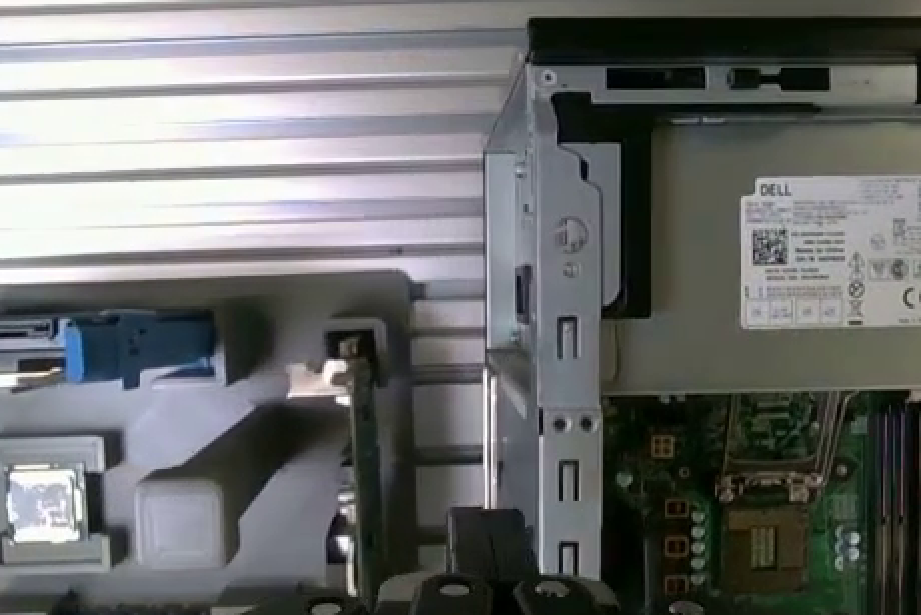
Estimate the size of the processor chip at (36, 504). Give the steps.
Actual size ~ 3.6 cm
Edges: (7, 504), (85, 504)
Size in the image = 85 - 7 = 78 px
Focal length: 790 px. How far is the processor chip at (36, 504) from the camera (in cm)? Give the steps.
Depth = focal length * actual size / size in the image = 790 * 3.6 / 78 = 36.5 cm
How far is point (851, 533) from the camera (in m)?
0.367
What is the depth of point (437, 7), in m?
0.371
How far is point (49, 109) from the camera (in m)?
0.373
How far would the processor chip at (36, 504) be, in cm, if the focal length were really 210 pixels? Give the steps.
Depth = focal length * actual size / size in the image = 210 * 3.6 / 78 = 9.7 cm
